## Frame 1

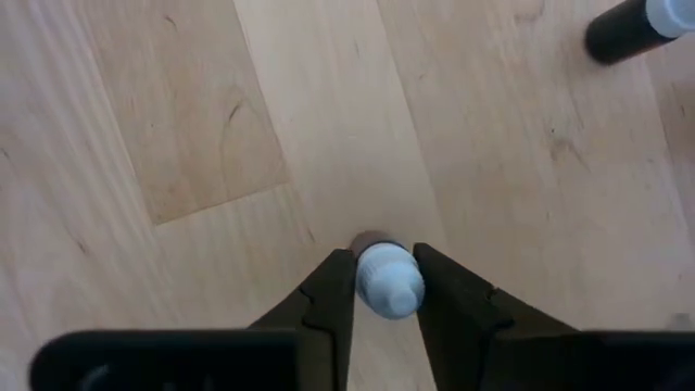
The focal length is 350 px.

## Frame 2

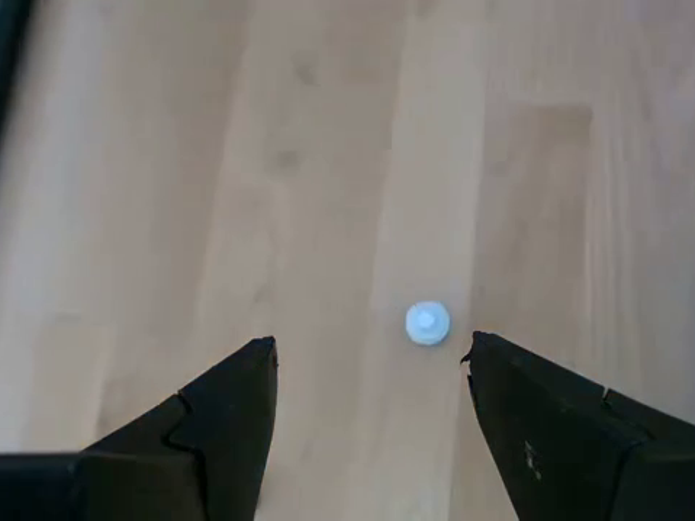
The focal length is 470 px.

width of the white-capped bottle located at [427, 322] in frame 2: 1.8cm.
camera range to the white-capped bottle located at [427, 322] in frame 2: 19.0cm.
